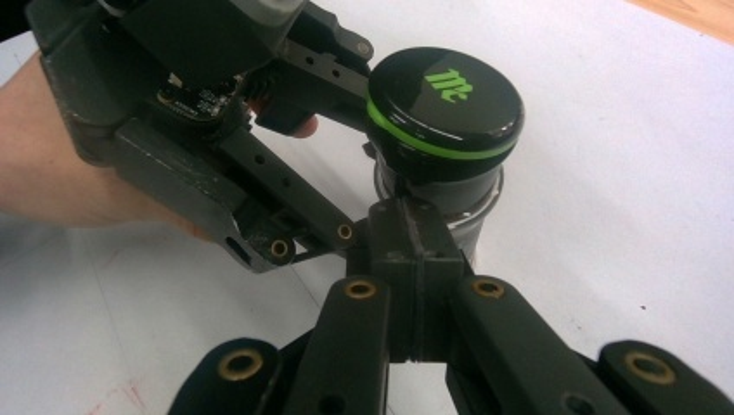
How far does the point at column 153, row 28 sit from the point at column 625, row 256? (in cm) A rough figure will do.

21 centimetres.

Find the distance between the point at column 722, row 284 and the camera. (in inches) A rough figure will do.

7 inches.

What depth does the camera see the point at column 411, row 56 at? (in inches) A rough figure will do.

4 inches.

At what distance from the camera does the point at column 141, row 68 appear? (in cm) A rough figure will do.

9 centimetres.

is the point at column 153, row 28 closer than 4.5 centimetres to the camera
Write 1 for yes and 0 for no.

0

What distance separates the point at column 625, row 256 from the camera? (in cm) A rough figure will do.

18 centimetres.

